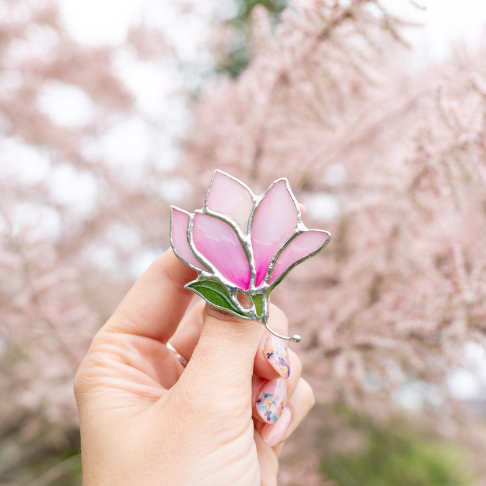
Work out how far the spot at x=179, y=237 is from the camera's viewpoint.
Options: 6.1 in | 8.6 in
8.6 in

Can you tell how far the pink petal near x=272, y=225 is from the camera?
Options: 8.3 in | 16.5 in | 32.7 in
8.3 in

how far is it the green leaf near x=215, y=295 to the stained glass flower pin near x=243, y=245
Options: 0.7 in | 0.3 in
0.7 in

